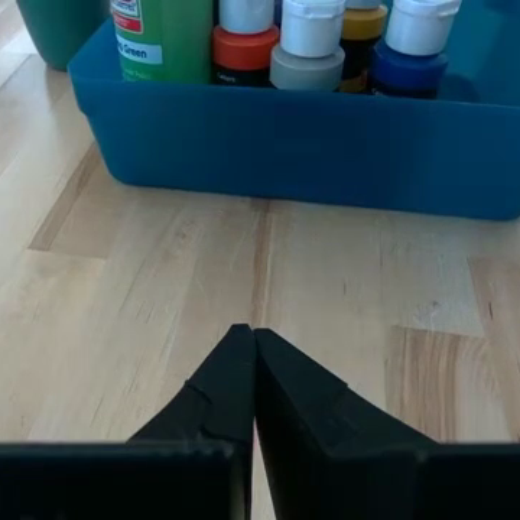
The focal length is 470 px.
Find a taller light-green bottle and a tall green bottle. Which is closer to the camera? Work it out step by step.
Taller light-green bottle: pixel (162, 26), depth ~ 20.9 cm
Tall green bottle: pixel (52, 23), depth ~ 35.2 cm
Comparison: 20.9 < 35.2
Answer: taller light-green bottle
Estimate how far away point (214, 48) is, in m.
0.23
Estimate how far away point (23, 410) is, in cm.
18.3
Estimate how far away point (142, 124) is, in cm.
23.5
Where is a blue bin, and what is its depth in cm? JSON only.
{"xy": [462, 153], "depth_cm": 21.5}
